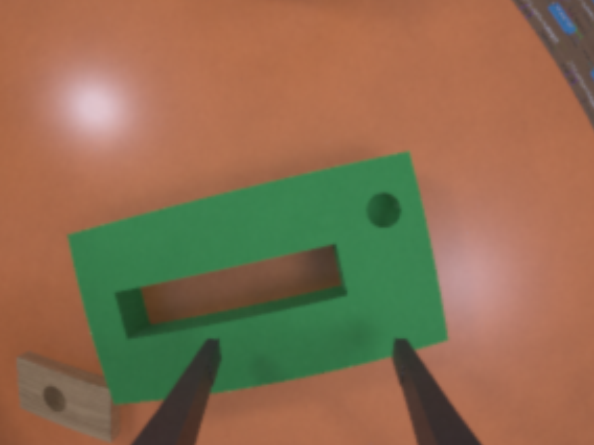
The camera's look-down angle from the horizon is 89 degrees.
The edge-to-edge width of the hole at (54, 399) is 2.0 centimeters.
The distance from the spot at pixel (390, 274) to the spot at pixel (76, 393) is 21.4 centimeters.
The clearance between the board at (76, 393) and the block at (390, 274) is 1.2 centimeters.
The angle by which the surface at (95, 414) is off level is 0 degrees.
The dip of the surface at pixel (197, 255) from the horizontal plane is 0 degrees.
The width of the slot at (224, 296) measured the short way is 2.7 centimeters.
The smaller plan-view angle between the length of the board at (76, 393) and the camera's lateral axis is 9 degrees.
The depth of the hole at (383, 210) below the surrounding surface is 1.3 centimeters.
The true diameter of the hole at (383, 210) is 1.8 centimeters.
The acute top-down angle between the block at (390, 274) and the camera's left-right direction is 13 degrees.
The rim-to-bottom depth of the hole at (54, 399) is 1.2 centimeters.
